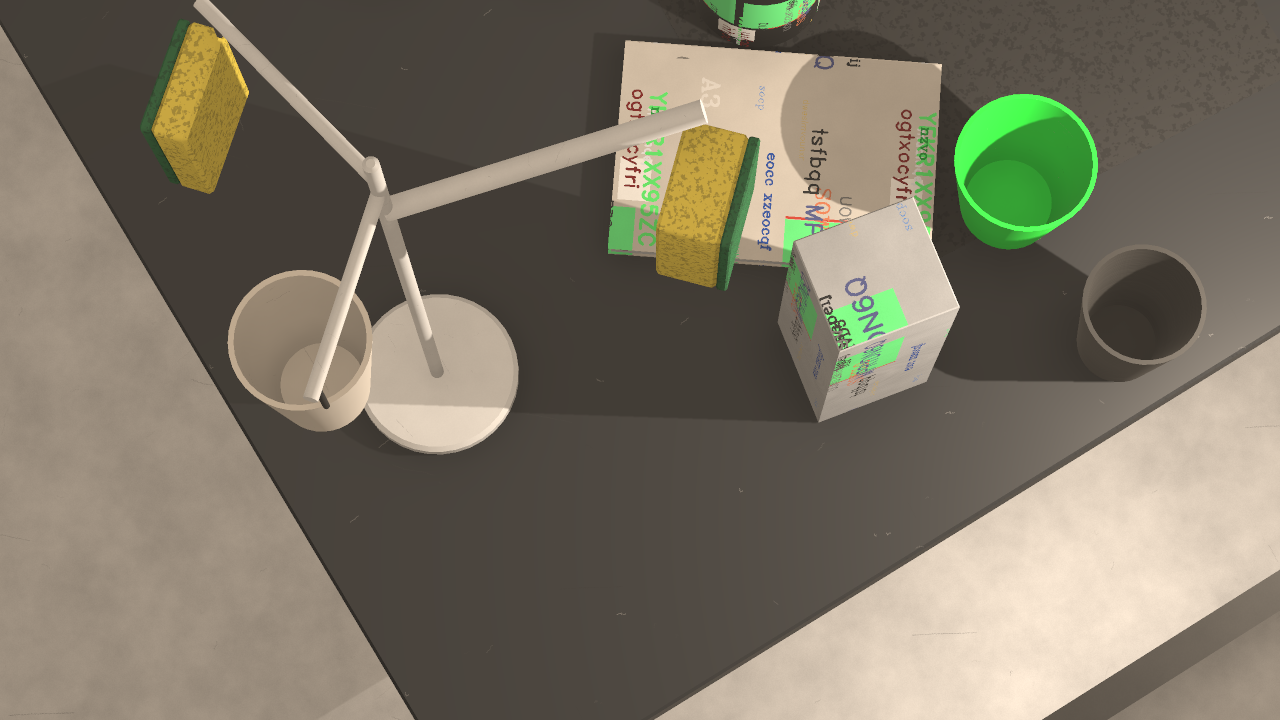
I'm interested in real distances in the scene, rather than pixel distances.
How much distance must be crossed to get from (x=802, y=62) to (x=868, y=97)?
50 millimetres

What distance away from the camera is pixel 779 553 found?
1817mm

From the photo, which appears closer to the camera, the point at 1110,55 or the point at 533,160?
the point at 533,160

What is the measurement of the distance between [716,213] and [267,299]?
0.786 feet

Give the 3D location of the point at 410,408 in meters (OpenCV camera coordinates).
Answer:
(-0.148, 0.031, 1.824)

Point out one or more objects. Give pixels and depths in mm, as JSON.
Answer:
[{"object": "book", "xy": [805, 128], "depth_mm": 1867}, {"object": "box", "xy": [865, 308], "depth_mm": 1646}]

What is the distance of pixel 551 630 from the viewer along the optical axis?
1806 mm

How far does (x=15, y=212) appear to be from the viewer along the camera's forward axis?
2.522 m

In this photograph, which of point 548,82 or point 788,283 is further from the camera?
point 548,82

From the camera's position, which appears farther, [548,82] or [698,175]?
[548,82]

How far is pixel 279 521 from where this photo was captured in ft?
8.067

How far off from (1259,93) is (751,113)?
1.114ft

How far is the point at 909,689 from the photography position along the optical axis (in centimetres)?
242.6

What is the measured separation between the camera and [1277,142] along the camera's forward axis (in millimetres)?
1878

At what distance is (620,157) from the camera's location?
73.34 inches

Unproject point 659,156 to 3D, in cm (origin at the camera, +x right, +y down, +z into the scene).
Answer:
(1.3, -13.4, 186.3)

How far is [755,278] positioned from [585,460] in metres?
0.164

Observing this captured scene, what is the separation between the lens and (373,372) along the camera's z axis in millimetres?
1830
